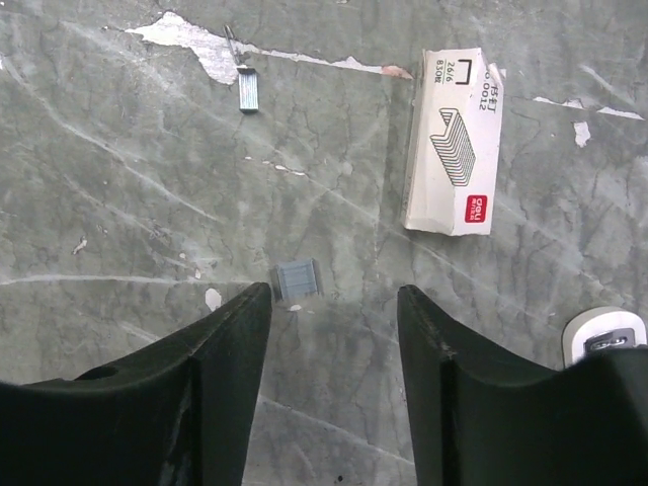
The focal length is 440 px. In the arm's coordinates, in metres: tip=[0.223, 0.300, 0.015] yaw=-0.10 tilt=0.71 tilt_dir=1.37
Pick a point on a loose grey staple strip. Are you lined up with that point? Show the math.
Loose grey staple strip: at (298, 277)
Where the gripper would land if it went straight down: (332, 290)
Gap right in the picture ≈ -0.013 m
Gap up in the picture ≈ 0.005 m
Picture right, in the arm's axes = (cos(yaw), sin(yaw)) = (cos(-0.10), sin(-0.10)) = (0.995, -0.100)
Picture up, in the arm's axes = (-sin(yaw), cos(yaw)) = (0.100, 0.995)
Move = gap right * picture right + gap up * picture up = -0.013 * (0.995, -0.100) + 0.005 * (0.100, 0.995) = (-0.012, 0.006) m
Goal = tip + move = (0.223, 0.300) + (-0.012, 0.006) = (0.211, 0.306) m
Distance to move = sqrt((-0.012)^2 + 0.006^2) = 0.013 m
Lined up (within 0.02 m)? 0.013 < 0.02, so yes
